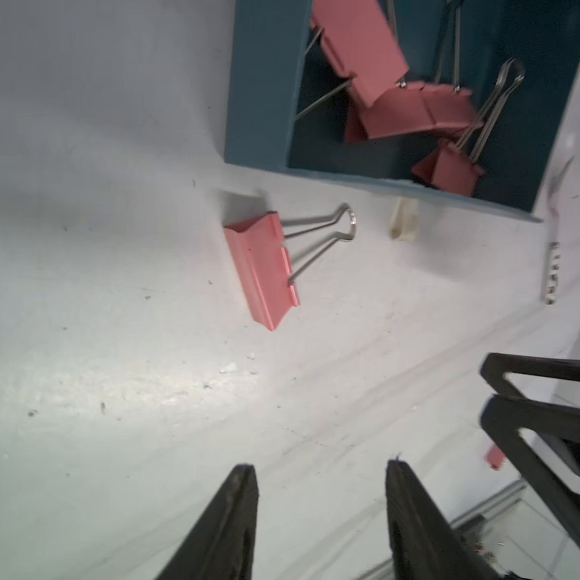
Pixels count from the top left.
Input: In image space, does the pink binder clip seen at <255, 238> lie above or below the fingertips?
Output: Above
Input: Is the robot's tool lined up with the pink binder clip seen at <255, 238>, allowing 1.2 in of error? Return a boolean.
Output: False
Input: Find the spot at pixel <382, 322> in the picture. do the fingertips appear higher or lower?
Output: Lower
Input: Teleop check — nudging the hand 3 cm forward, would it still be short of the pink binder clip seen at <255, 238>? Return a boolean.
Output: True
